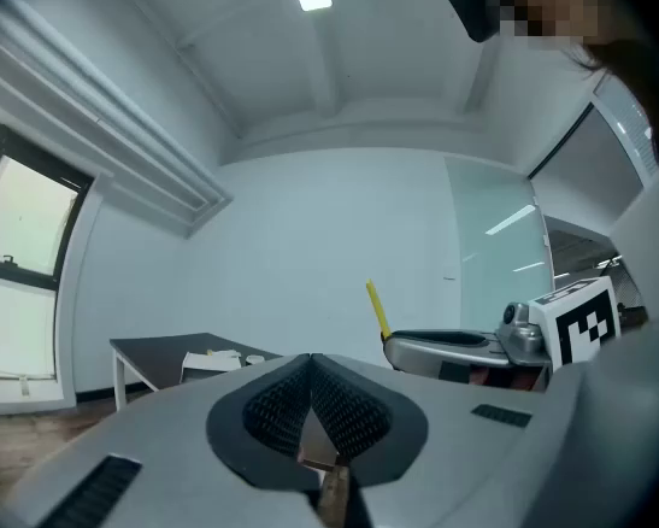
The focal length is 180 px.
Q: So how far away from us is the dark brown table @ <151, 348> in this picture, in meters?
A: It's about 0.689 m away.
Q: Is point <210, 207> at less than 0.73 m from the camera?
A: no
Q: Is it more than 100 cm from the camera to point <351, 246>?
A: yes
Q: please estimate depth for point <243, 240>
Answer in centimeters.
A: Approximately 156.9 cm.
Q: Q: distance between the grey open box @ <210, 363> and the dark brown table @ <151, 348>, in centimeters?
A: I get 40.7 cm.
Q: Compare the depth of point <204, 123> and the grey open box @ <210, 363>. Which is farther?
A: Point <204, 123>, it's more distant.
